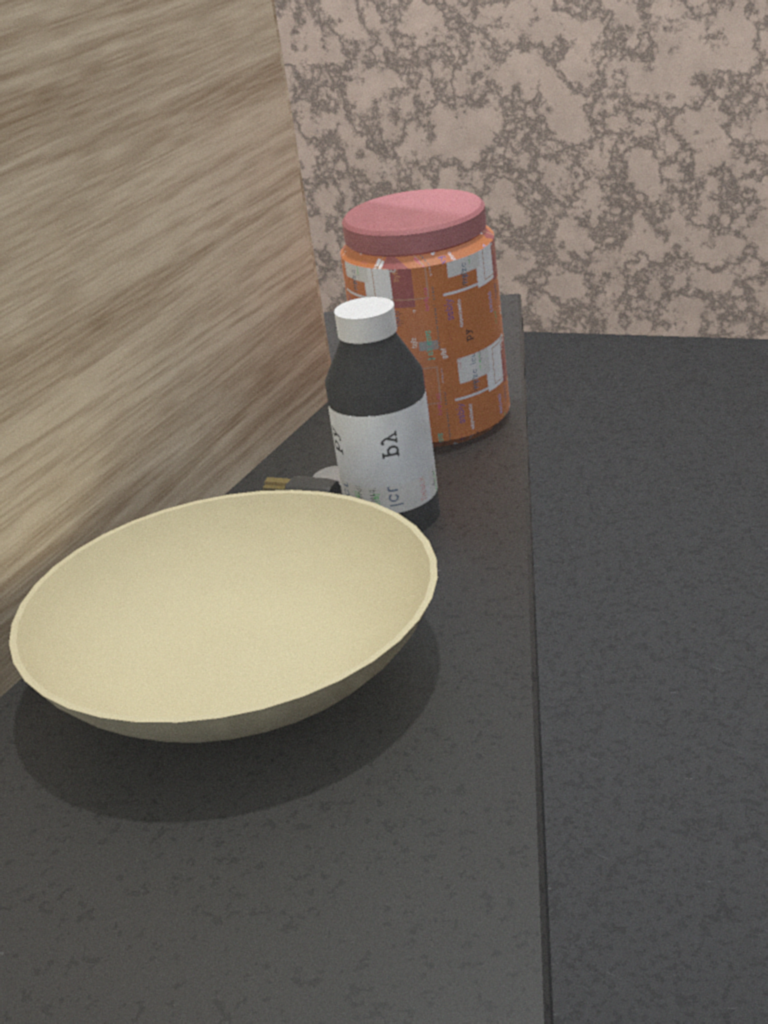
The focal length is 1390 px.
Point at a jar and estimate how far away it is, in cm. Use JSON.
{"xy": [437, 299], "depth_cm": 77.3}
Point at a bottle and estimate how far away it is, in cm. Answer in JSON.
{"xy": [381, 414], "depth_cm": 69.7}
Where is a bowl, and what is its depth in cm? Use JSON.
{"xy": [225, 614], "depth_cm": 67.7}
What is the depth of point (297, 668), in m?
0.63
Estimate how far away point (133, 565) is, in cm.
68.6
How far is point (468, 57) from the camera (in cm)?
297.0
